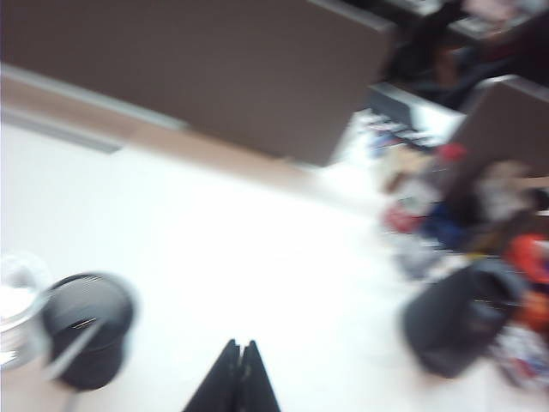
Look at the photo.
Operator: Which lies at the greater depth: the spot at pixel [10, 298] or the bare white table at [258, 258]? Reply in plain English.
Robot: Looks like the bare white table at [258, 258].
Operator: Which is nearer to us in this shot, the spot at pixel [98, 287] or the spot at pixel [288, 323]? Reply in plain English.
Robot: Closer: the spot at pixel [98, 287]
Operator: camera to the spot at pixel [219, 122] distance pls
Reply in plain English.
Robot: Maybe 81.9 centimeters.
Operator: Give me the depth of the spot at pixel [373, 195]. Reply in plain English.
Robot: About 90.3 centimeters from the camera.
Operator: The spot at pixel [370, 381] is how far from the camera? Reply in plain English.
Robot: Depth: 54.8 centimeters.
